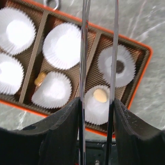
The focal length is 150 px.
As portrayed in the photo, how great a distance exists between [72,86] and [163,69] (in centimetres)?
21.1

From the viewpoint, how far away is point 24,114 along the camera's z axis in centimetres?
37.6

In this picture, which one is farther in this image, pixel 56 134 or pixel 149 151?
pixel 56 134

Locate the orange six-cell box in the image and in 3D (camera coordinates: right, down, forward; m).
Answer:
(145, 65), at (0.119, -0.032, 0.266)

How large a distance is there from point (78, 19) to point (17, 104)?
205mm

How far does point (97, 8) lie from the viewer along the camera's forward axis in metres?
0.314

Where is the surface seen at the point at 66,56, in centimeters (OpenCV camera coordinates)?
(-3.2, -5.3, 31.4)

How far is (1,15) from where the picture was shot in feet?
1.005

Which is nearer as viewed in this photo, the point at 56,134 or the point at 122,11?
the point at 56,134

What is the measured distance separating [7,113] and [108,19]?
320 mm

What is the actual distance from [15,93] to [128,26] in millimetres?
285

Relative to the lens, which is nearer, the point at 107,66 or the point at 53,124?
the point at 53,124

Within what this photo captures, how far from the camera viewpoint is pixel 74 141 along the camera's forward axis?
119mm

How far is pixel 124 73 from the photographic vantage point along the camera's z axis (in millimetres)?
313

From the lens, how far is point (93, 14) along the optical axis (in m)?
0.317

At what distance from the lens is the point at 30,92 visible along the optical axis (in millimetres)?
325

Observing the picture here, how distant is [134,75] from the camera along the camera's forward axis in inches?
11.72

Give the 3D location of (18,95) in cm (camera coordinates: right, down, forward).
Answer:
(-13.7, 2.8, 34.4)
